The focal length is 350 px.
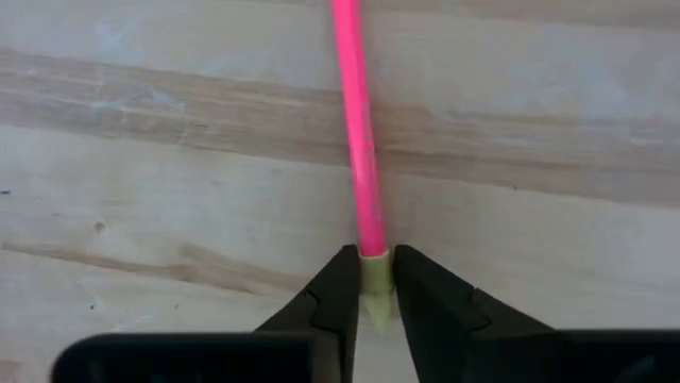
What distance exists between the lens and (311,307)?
0.07 metres

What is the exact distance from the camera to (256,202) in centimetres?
8.7

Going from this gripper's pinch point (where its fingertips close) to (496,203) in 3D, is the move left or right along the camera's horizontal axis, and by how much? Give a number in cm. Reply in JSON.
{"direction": "right", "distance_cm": 2.6}

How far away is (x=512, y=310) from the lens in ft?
0.21

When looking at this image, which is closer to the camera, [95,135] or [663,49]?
[663,49]

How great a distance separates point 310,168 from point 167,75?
0.05 m

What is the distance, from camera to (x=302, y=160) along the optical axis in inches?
3.30

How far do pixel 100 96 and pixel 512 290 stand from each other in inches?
4.71

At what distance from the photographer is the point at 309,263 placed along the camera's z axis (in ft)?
0.29

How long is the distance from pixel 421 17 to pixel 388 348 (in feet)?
0.26

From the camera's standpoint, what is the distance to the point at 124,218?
9.8 centimetres

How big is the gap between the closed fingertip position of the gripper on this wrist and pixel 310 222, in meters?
0.03

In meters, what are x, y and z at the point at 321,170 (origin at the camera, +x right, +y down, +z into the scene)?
(-0.005, -0.006, 0.083)

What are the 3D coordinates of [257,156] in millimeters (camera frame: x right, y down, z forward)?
(-21, -9, 85)

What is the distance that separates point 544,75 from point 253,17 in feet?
0.23

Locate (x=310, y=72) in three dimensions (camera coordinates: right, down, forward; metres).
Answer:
(-0.008, -0.029, 0.081)

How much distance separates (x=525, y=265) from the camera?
0.08 meters

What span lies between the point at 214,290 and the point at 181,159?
0.04m

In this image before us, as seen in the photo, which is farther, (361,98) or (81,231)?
(81,231)

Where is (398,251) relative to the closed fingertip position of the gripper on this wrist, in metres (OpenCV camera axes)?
(0.004, -0.005, -0.021)

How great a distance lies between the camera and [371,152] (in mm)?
80

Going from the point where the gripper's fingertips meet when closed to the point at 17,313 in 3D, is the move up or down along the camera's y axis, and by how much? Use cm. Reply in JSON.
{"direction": "down", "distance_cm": 1.8}

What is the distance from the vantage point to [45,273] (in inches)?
4.12

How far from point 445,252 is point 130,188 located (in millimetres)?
87
